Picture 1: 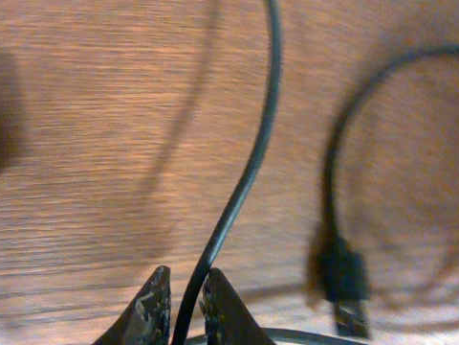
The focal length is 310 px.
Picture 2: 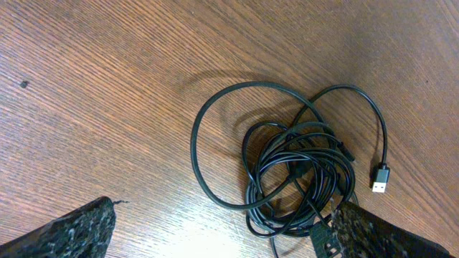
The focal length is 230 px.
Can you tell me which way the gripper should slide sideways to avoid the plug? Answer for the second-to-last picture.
Left
